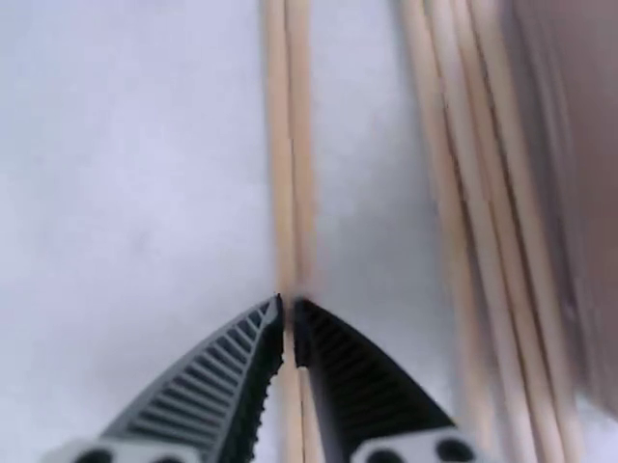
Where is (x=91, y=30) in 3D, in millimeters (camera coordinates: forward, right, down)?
(119, -60, -55)

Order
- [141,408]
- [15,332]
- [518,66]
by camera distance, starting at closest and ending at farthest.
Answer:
[141,408]
[518,66]
[15,332]

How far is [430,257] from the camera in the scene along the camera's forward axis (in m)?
0.12

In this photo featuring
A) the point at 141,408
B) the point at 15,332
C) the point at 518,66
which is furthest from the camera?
the point at 15,332

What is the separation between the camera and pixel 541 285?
11.5cm

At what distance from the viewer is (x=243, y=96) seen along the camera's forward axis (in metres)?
0.12

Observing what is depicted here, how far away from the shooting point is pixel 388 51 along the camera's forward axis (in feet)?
0.38

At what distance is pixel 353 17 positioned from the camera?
0.11 meters

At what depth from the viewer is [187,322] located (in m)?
0.13

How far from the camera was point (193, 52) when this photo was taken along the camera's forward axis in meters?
0.12

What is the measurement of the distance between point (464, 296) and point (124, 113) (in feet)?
0.36

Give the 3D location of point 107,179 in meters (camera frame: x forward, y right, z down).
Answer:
(0.127, -0.059, -0.015)

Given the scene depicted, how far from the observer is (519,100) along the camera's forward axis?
0.358 ft

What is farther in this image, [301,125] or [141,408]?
[301,125]

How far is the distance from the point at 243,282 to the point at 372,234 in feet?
0.13

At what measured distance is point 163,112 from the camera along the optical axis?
0.401ft

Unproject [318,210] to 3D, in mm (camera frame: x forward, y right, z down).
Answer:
(124, 2, -6)

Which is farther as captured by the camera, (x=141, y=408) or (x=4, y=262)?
(x=4, y=262)

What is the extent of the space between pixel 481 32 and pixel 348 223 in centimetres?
5.9

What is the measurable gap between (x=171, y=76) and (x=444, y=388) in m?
0.12

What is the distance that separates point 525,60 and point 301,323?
0.09 meters

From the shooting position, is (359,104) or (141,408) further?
(359,104)

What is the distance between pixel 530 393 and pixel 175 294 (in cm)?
10.5
